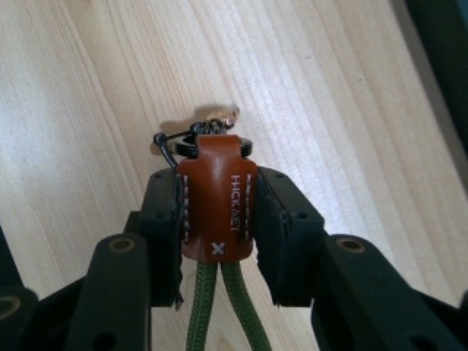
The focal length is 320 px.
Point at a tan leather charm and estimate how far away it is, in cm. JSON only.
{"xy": [217, 176], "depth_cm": 8.3}
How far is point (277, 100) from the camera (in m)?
0.18
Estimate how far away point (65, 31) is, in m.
0.19
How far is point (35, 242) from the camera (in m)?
0.19
